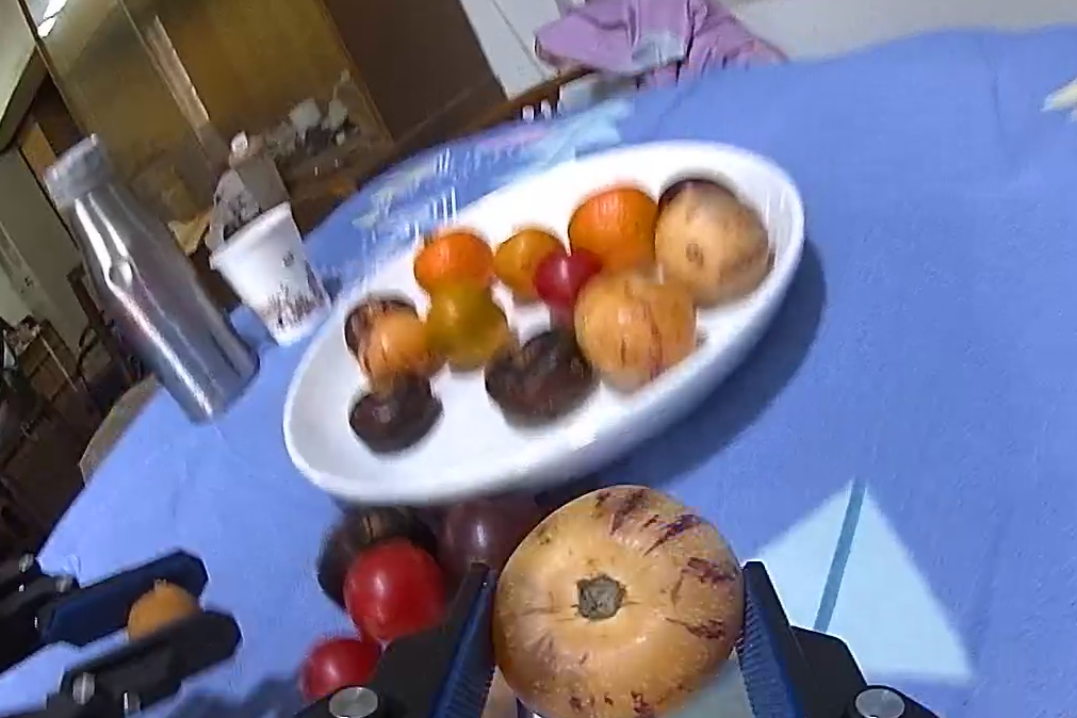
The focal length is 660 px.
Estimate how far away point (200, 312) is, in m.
0.384
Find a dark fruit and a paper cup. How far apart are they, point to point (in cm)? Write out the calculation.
Dark fruit: pixel (541, 377), depth ≈ 23.7 cm
Paper cup: pixel (263, 262), depth ≈ 40.1 cm
Offset in the image plane ≈ 23.9 cm
Depth offset = 40.1 − 23.7 = 16.4 cm
Straight-line distance = √(offset in the image plane² + depth offset²) = √(23.9² + 16.4²) = 29.0 cm
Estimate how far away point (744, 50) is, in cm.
88.5
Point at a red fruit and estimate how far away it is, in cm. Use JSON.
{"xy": [393, 589], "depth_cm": 16.8}
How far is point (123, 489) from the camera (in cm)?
37.3
